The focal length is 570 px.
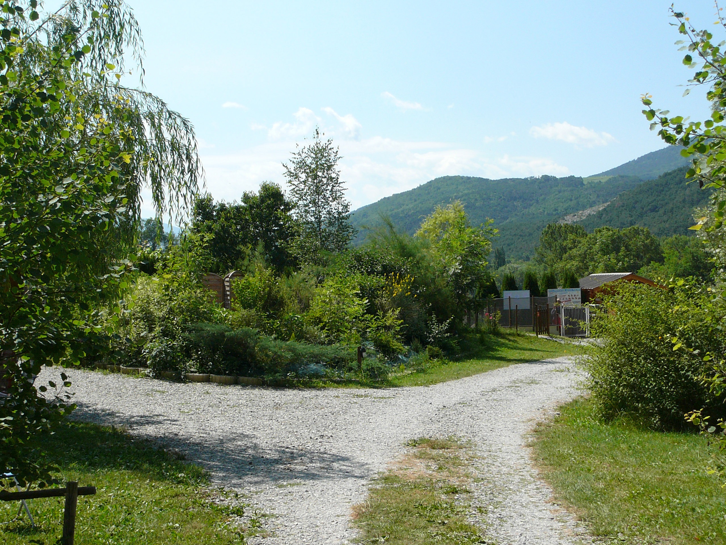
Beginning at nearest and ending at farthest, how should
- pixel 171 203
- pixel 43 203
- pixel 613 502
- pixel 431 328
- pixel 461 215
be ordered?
pixel 43 203 < pixel 613 502 < pixel 171 203 < pixel 431 328 < pixel 461 215

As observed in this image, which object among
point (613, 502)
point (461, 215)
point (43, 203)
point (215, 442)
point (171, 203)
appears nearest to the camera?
point (43, 203)

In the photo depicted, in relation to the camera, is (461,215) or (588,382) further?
(461,215)

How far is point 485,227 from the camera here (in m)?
23.7

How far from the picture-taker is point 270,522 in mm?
4984

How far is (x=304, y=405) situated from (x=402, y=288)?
9003mm

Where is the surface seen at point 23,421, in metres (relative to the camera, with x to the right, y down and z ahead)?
(-1.80, 0.79, 3.02)

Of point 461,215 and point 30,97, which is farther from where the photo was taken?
point 461,215

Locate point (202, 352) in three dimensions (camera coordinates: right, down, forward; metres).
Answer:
(-3.99, 1.98, 14.09)

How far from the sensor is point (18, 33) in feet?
10.7

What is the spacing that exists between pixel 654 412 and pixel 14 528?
8.61m

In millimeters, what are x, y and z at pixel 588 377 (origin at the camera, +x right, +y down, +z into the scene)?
(4476, 2082, 11305)

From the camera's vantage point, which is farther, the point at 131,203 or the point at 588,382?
the point at 588,382

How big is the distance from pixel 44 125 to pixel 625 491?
6.60 metres

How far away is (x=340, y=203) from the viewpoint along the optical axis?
25.3 metres

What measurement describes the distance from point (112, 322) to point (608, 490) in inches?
196

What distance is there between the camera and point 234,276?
23.6 m

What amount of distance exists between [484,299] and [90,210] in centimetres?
2452

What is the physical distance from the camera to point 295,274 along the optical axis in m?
19.1

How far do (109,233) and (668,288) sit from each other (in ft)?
26.7

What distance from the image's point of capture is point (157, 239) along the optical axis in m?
9.59

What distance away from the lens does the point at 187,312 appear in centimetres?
1512

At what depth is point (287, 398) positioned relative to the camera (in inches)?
465
